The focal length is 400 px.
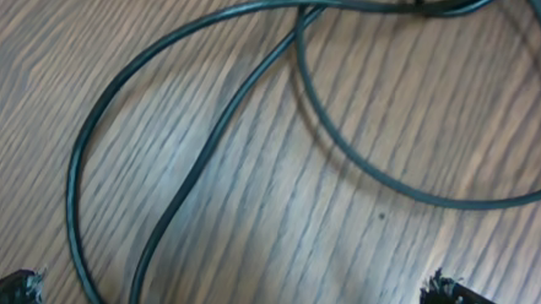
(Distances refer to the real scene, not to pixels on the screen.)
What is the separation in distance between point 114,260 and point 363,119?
129 millimetres

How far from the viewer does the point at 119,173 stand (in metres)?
0.173

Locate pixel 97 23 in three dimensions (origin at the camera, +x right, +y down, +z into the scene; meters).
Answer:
(-0.083, -0.062, 0.186)

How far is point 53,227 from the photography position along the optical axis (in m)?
0.165

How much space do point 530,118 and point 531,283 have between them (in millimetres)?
78

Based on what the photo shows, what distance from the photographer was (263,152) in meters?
0.183

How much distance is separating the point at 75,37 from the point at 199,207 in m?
0.101

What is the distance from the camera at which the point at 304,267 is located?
17.5 centimetres

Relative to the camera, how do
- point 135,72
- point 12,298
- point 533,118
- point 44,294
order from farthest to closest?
point 533,118, point 135,72, point 44,294, point 12,298

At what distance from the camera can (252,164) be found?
181mm

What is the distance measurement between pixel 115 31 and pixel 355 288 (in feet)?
0.531

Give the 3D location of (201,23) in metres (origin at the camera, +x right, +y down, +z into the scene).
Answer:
(-0.032, -0.060, 0.184)

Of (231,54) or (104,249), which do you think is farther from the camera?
(231,54)

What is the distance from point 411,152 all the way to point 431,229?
3.6 centimetres

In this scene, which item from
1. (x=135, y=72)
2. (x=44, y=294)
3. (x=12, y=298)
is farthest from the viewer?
(x=135, y=72)

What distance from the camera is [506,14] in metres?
0.213

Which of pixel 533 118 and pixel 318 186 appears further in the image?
pixel 533 118

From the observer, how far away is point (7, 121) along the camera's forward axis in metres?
0.171

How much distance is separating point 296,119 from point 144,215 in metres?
0.082

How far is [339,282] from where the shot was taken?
17.5cm

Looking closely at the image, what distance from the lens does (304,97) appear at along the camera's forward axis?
0.626ft

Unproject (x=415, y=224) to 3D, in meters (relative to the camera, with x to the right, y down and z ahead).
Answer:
(0.065, 0.033, 0.185)
